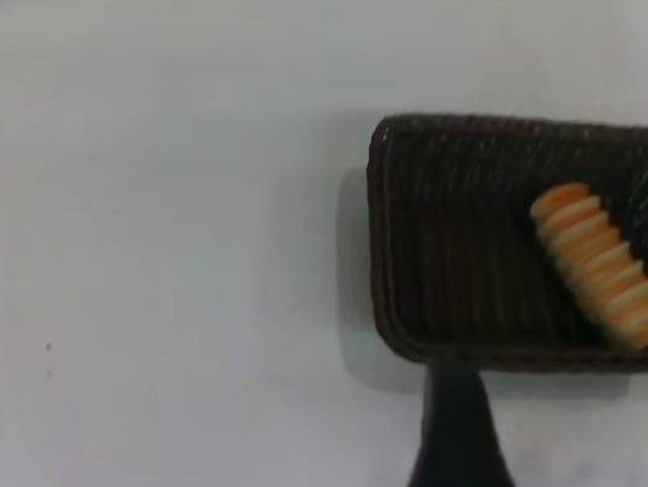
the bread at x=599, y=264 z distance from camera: 601 millimeters.
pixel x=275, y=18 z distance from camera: 729 millimeters.
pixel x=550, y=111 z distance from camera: 730 millimeters.
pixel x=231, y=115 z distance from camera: 678 millimeters.
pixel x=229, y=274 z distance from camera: 617 millimeters.
